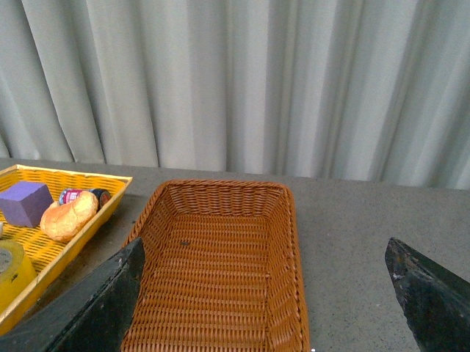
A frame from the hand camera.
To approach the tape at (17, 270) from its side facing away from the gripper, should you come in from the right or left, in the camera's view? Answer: left
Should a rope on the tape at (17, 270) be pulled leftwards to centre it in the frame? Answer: no
